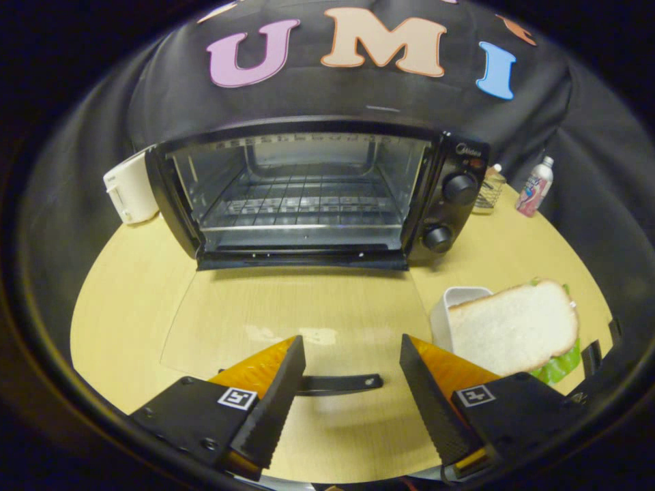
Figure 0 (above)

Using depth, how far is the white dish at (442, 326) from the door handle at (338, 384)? Roughly 116mm.
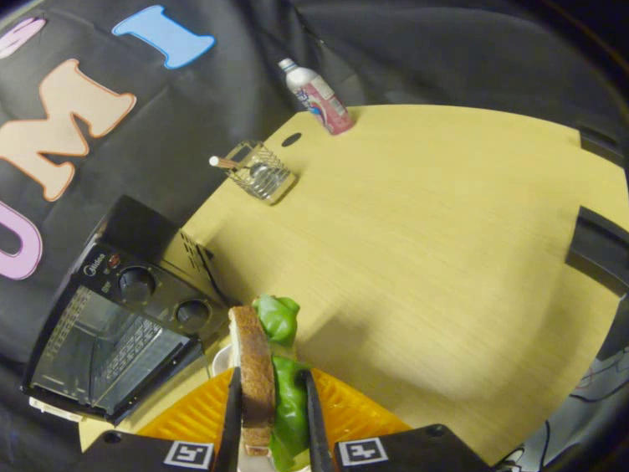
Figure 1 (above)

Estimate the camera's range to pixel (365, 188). Roughly 345mm.
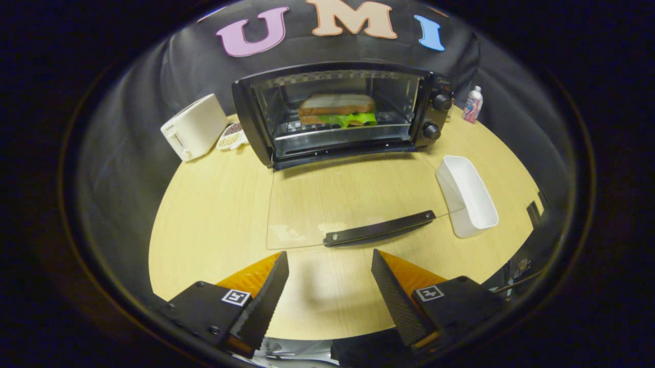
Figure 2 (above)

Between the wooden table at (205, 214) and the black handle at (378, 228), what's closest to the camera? The black handle.
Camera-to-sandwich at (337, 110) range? Roughly 235mm.
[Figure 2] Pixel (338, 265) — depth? Roughly 180mm.
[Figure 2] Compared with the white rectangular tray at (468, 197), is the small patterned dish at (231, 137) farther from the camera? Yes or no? Yes.
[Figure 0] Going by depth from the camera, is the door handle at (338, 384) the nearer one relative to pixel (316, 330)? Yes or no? Yes.
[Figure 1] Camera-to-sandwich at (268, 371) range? Roughly 104mm.
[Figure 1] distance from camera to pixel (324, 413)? Roughly 85mm.
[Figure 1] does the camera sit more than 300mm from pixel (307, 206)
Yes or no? Yes.
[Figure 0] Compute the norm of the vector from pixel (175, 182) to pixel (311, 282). Roughly 212mm.
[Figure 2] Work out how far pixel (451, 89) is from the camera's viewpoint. Roughly 175mm.
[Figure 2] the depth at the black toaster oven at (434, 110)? Roughly 215mm.
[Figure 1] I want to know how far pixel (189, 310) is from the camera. Roughly 246mm.
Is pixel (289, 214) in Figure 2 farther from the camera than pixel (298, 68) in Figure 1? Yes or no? No.
